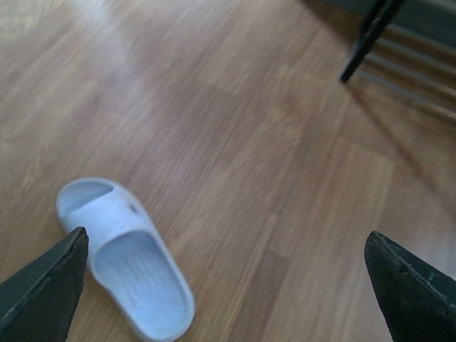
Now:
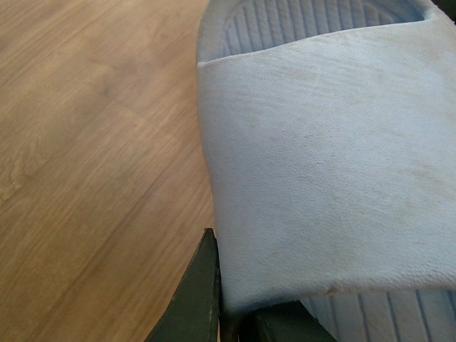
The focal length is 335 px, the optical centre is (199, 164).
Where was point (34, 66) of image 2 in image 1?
[41, 88]
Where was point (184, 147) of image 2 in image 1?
[158, 135]
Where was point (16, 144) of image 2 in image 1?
[35, 146]
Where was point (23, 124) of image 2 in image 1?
[38, 131]
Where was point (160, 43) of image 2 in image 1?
[135, 58]
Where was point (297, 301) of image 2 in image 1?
on the gripper
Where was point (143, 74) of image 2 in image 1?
[123, 84]
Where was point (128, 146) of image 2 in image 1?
[116, 138]
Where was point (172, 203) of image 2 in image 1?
[151, 175]
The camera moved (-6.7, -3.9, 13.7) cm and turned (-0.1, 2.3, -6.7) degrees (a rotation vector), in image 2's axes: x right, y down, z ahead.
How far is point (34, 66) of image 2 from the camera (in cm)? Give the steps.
In image 1: (41, 88)
Lens distortion: small
Corrected for the turn = (41, 88) rotated by (0.1, -2.3, 6.7) degrees = (34, 67)
Parallax in y = 67 - 66 = 1 px, too small to triangulate
Depth: about 44.5 cm
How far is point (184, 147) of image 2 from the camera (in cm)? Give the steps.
In image 1: (158, 135)
Lens distortion: small
Corrected for the turn = (158, 135) rotated by (0.1, -2.3, 6.7) degrees = (148, 129)
Parallax in x = 148 - 184 = -36 px
Pixels from centre = 148 - 199 = -51 px
Depth = (focal length * move right - pixels from centre * move ahead) / parallax = (335 * (-6.7) - (-51) * 13.7) / (-36) = (-2244.5 - (-698.7)) / (-36) = -1545.8 / (-36) = 42.9 cm
